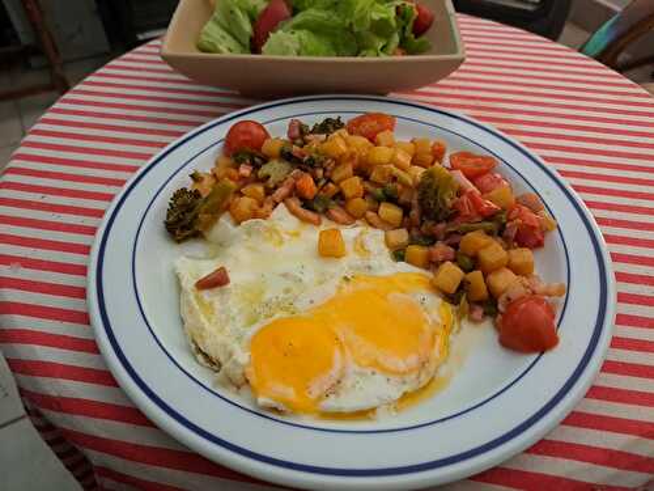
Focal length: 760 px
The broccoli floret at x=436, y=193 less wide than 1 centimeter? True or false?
False
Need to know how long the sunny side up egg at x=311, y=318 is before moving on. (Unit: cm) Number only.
13.8
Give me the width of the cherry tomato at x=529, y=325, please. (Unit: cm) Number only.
2.7
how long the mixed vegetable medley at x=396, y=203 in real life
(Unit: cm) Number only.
21.2
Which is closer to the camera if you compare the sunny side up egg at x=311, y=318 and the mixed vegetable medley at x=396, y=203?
sunny side up egg
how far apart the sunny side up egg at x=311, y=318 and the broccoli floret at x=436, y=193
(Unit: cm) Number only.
10.9
